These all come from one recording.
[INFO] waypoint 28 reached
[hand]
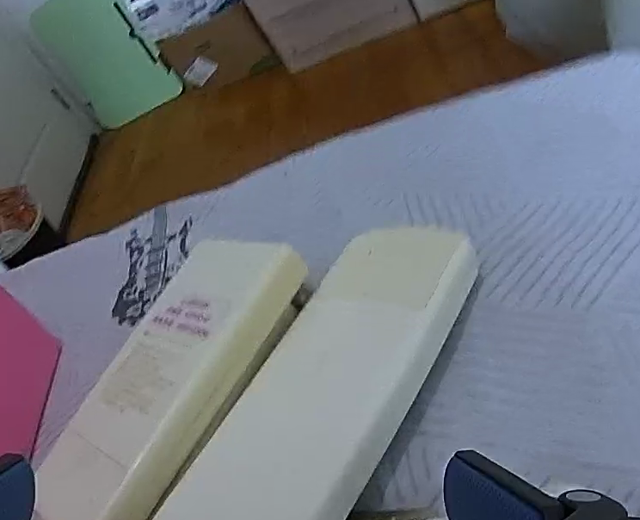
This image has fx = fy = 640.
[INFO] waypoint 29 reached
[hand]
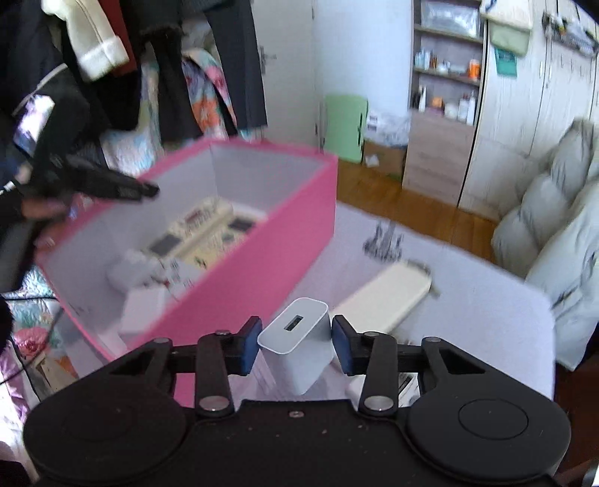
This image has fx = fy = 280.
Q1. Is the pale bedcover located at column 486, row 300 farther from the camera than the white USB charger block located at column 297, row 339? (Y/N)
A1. Y

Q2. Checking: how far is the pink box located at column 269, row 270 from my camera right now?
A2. 0.23 meters

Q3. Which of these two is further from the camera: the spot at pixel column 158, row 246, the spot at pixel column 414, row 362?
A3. the spot at pixel column 158, row 246

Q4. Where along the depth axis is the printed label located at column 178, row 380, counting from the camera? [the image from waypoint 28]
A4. 0.19 meters

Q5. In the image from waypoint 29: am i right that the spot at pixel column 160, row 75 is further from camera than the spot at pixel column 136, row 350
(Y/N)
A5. Y

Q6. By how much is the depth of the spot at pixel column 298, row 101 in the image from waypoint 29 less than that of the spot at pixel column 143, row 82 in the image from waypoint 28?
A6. 0.40 meters

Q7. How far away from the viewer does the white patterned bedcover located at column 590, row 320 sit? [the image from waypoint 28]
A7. 0.18 meters

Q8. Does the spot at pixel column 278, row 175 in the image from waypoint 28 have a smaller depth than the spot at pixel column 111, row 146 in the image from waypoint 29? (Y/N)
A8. Y

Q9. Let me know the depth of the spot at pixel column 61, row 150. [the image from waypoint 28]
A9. 2.26 meters

